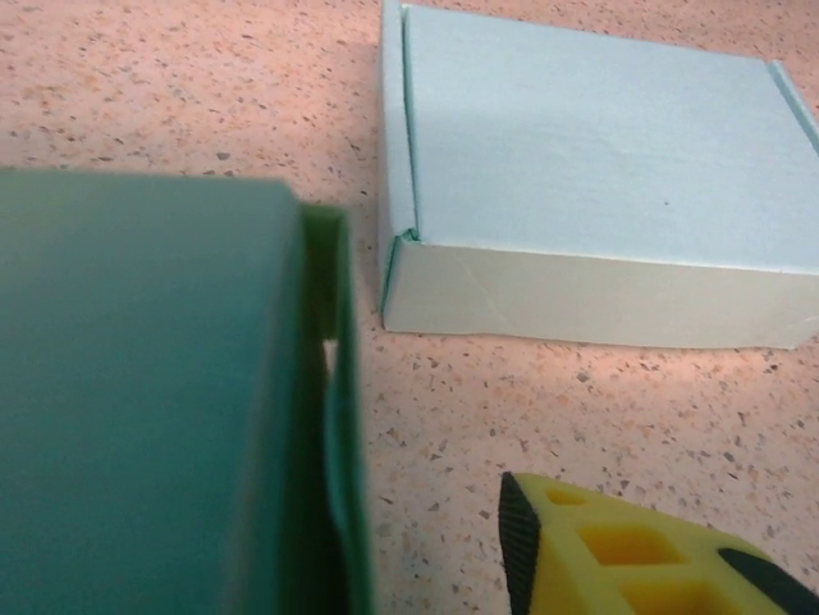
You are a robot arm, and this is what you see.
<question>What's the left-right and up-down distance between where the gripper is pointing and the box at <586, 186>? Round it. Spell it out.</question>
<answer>right five centimetres, up four centimetres</answer>
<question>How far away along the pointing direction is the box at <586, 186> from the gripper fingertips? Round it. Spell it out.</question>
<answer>seven centimetres</answer>
